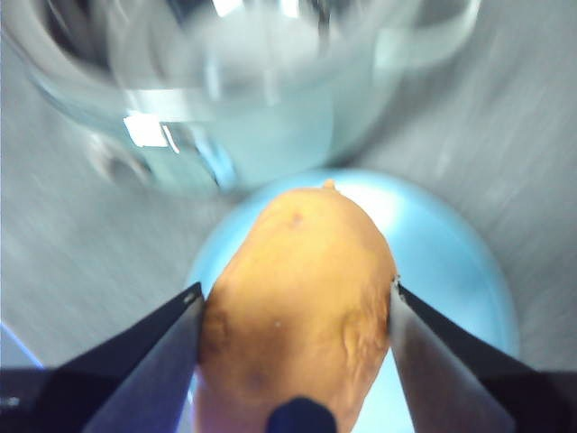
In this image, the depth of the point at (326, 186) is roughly 14 cm.
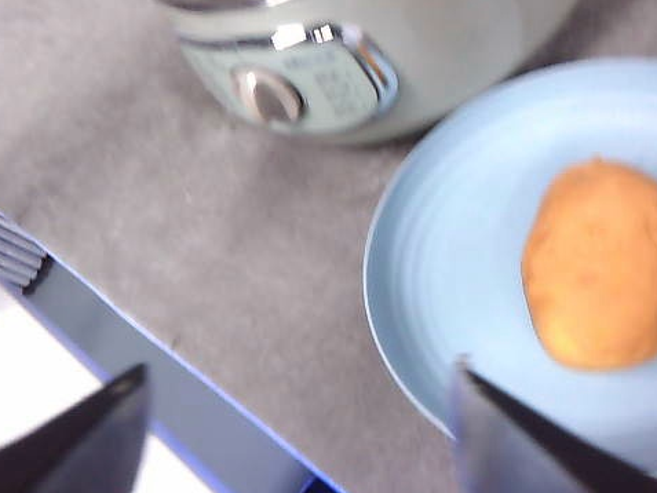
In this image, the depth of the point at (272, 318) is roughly 36 cm.
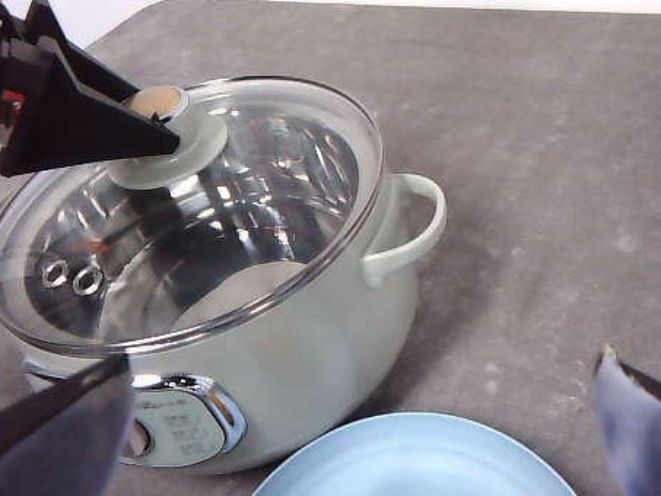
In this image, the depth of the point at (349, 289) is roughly 34 cm.
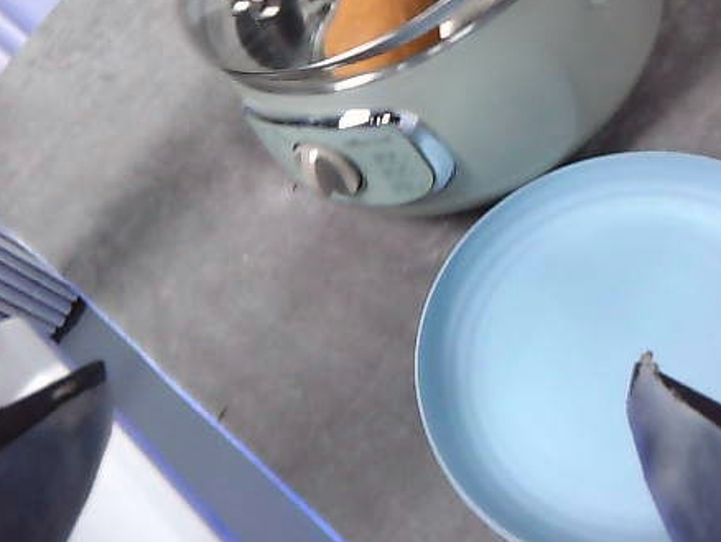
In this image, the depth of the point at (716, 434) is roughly 11 cm.
